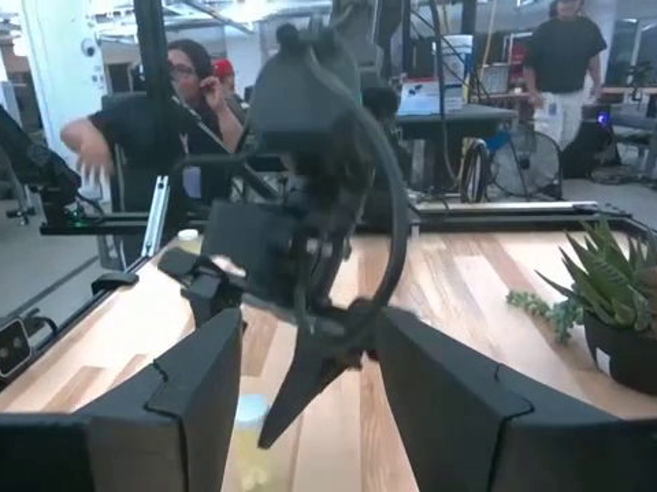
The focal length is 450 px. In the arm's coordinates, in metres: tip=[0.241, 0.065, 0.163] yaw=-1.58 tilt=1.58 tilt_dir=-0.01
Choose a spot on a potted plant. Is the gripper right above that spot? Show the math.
Potted plant: pixel (633, 301)
Where the gripper would land: below the picture
Offset right in the picture ~ 0.256 m
Offset up in the picture ~ 0.195 m
Picture right, in the arm's axes = (cos(yaw), sin(yaw)) = (cos(-1.58), sin(-1.58)) = (-0.009, -1.000)
Picture up, in the arm's axes = (-sin(yaw), cos(yaw)) = (1.000, -0.009)
Move = offset right * picture right + offset up * picture up = 0.256 * (-0.009, -1.000) + 0.195 * (1.000, -0.009) = (0.193, -0.258) m
Goal = tip + move = (0.241, 0.065) + (0.193, -0.258) = (0.434, -0.193) m
Length of the move = sqrt(0.193**2 + (-0.258)**2) = 0.322 m
Lined up (within 0.02 m)? 0.322 >= 0.02, so no
